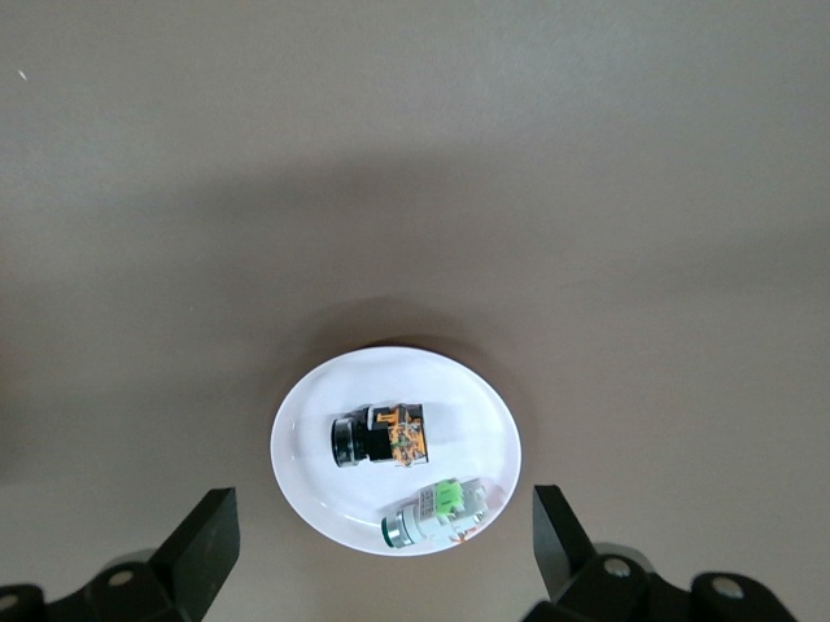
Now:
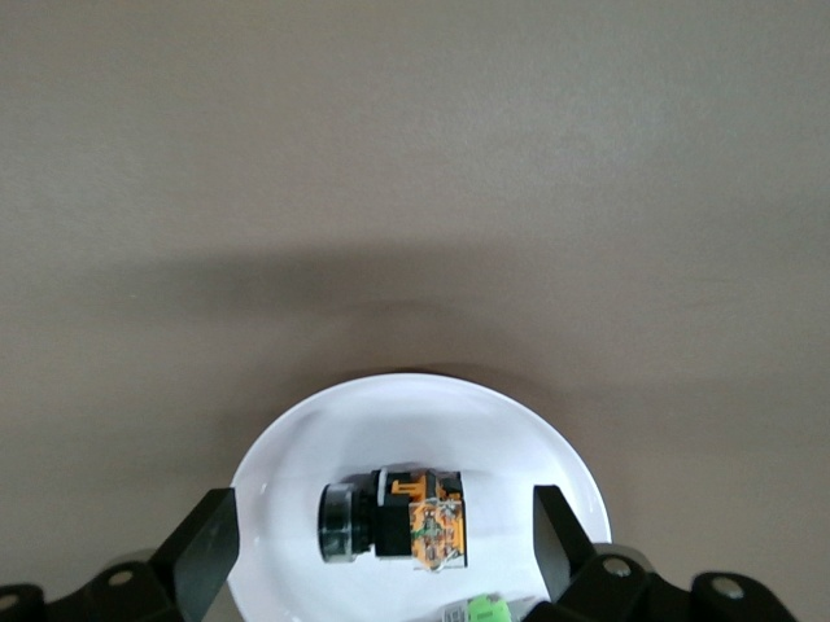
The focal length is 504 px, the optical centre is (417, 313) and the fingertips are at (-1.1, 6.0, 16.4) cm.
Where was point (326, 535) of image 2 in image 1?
[337, 451]
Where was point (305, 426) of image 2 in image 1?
[316, 384]
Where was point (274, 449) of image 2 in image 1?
[298, 400]
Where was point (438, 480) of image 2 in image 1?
[407, 410]
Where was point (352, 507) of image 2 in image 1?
[352, 432]
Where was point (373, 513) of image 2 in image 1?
[366, 435]
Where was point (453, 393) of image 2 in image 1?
[412, 355]
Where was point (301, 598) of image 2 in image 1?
[326, 491]
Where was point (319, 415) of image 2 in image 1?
[325, 375]
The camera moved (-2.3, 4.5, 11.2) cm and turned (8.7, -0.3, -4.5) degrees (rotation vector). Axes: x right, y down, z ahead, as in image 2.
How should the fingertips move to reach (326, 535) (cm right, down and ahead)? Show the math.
In image 1: (337, 451)
Lens distortion: small
With the camera's turn undone = (337, 451) rotated by (-8.7, 0.3, 4.5) degrees = (321, 530)
Disparity in x = 321 - 326 = -5 px, too small to triangulate
Depth: about 21.9 cm
Right of the camera: about -4.0 cm
Down from the camera: about 9.8 cm
From the fingertips = (right, down, depth) - fingertips = (-4.0, 9.8, 21.9) - (-1.1, 6.0, 16.4) = (-2.9, 3.8, 5.5) cm
Would the fingertips close on that exact spot? no
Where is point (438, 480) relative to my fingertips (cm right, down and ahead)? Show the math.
In image 1: (407, 410)
Lens distortion: small
With the camera's turn undone = (407, 410) rotated by (-8.7, 0.3, 4.5) degrees = (398, 491)
Disparity in x = 398 - 438 = -40 px
Pixels from centre = 398 - 417 = -19 px
Depth = (focal length * move right - pixels from centre * move ahead) / disparity = (504 * (-2.3) - (-19) * 11.2) / (-40) = (-1159.2 - (-212.8)) / (-40) = -946.4 / (-40) = 23.7 cm
Right of the camera = (x - centre x) * depth / focal length = (438 - 417) * 23.7 / 504 = 1.0 cm
Down from the camera = (y - centre y) * depth / focal length = (480 - 313) * 23.7 / 504 = 7.9 cm
From the fingertips = (right, down, depth) - fingertips = (1.0, 7.9, 23.7) - (-1.1, 6.0, 16.4) = (2.1, 1.9, 7.3) cm
Would the fingertips close on that exact spot? no
